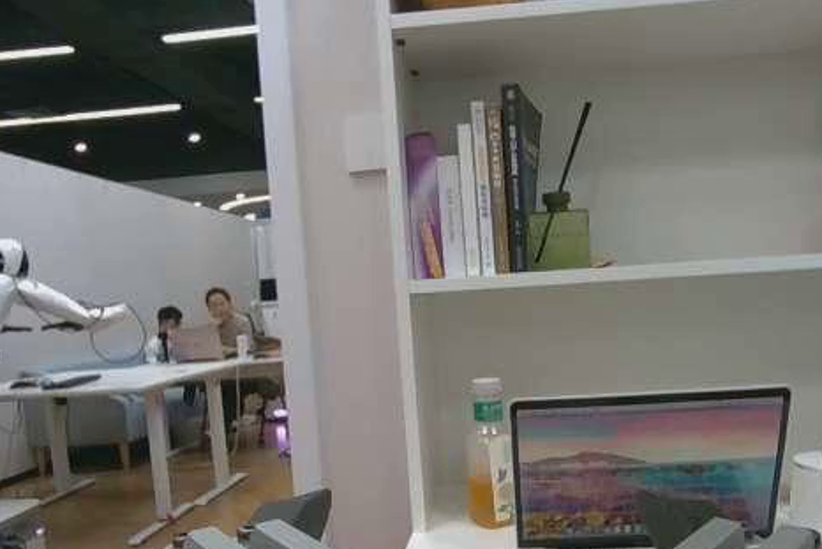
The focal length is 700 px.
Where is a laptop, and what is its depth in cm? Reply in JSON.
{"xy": [646, 468], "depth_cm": 77.9}
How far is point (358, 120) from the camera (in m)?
1.156
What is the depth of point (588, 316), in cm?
114.4
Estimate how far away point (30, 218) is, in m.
4.725
